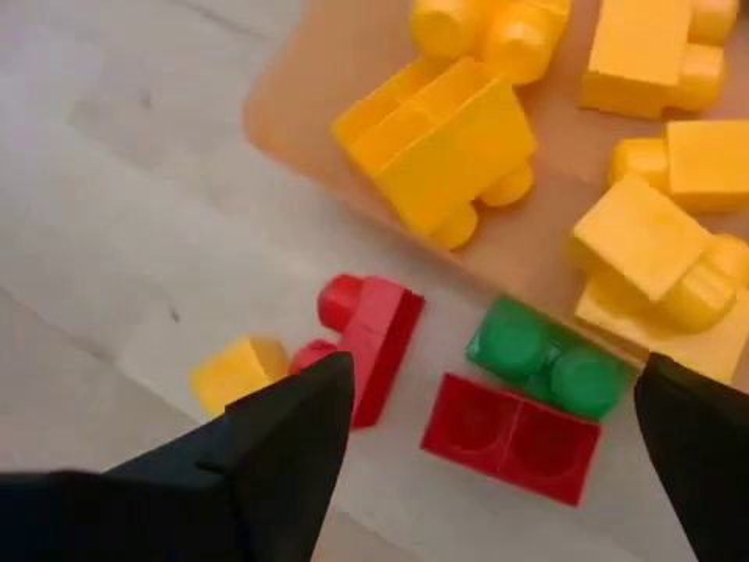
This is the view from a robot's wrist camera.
Between the yellow block located at (239, 372) and the green block located at (551, 359), which object is the closer one to the gripper's fingertips? The green block.
From the camera's view, to reach the red block located at (512, 437), which way must the yellow block located at (239, 372) travel horizontally? Right.
Say the robot moves its gripper 5in forward in the direction it's pointing. Would the fingertips end up past where they'd be level with the red block located at (512, 437)? (yes/no) Yes.
